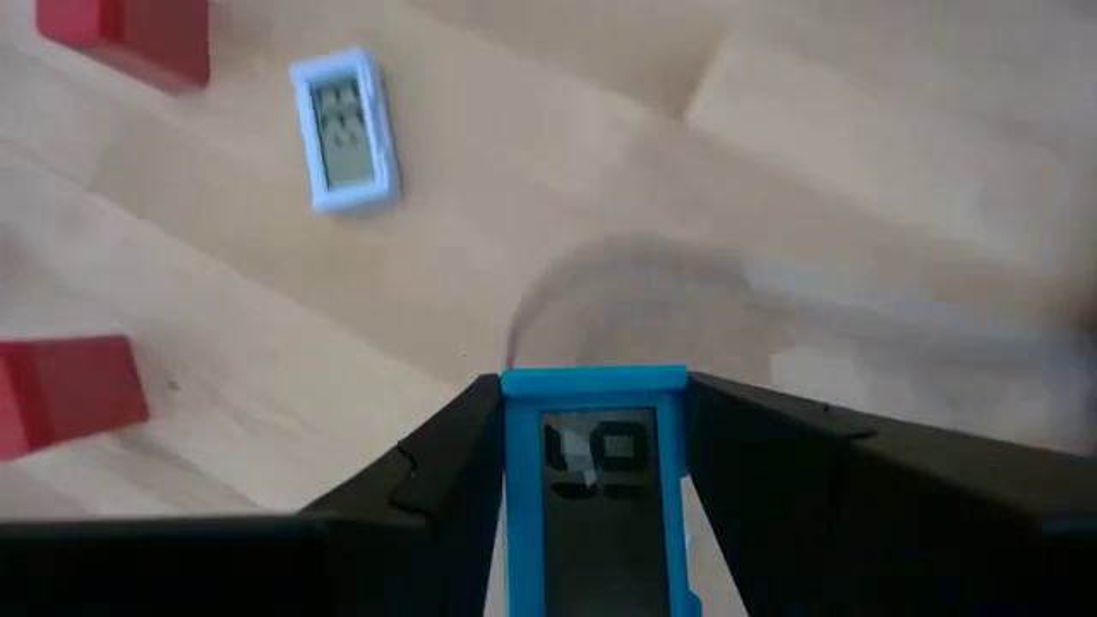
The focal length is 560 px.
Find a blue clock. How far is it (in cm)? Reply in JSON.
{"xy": [336, 79], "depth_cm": 23.4}
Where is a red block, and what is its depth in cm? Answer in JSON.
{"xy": [71, 384], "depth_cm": 23.8}
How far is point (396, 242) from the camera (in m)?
0.246
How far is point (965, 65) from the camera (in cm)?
20.9
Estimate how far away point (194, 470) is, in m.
0.263
